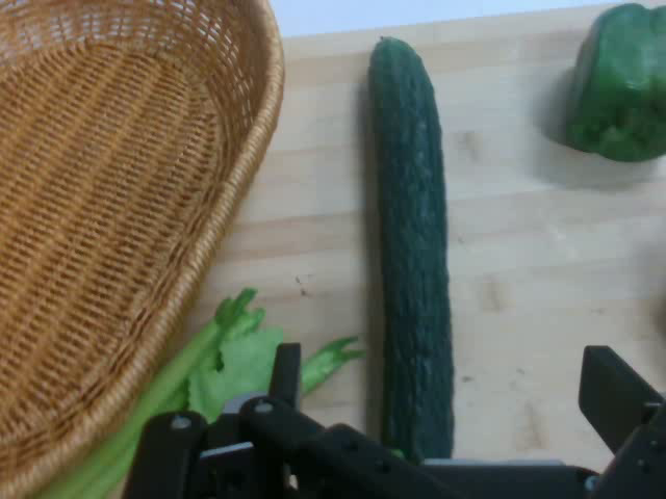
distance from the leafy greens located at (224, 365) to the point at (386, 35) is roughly 25.1 cm
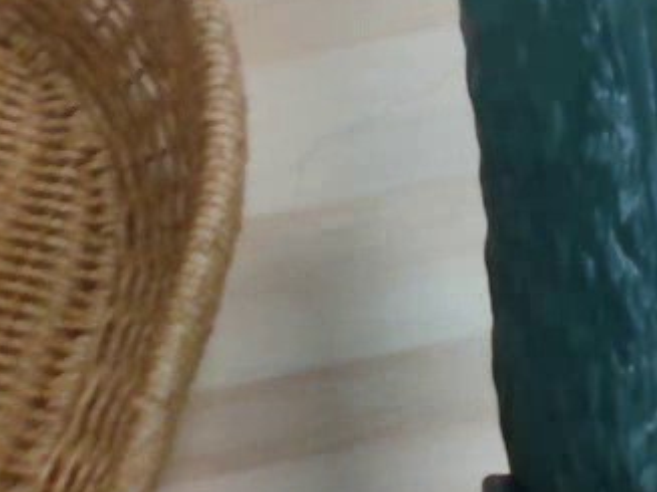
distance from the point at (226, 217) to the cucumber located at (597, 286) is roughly 13.3 cm
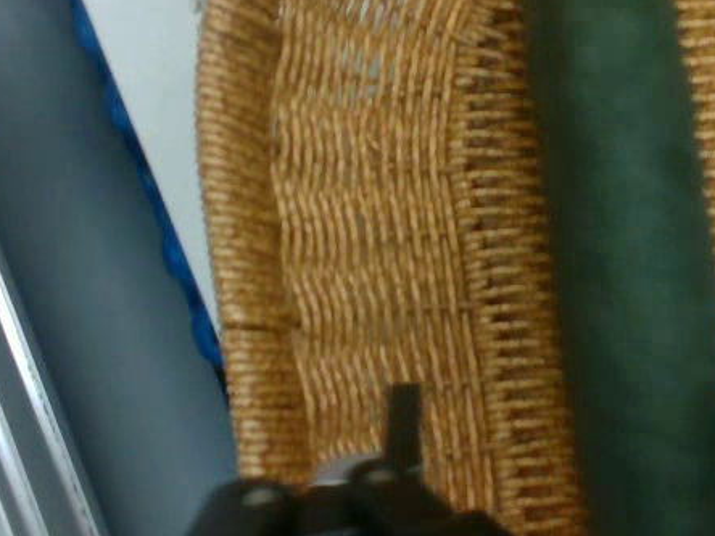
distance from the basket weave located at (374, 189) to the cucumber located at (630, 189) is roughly 7.5 cm
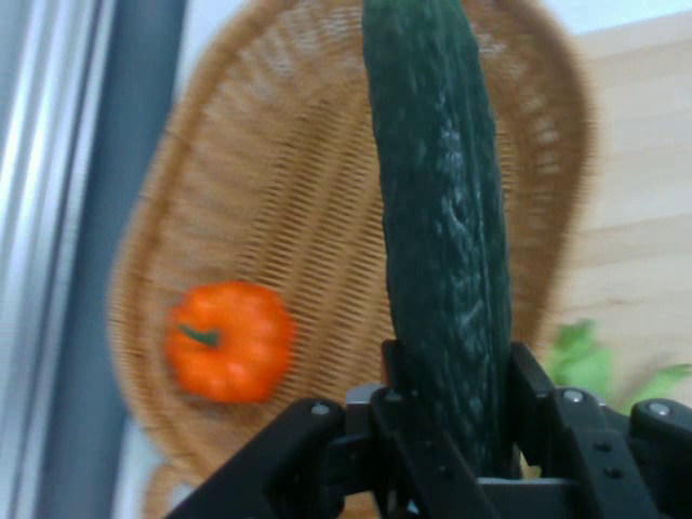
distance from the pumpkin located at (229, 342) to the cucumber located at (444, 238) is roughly 28.9 cm
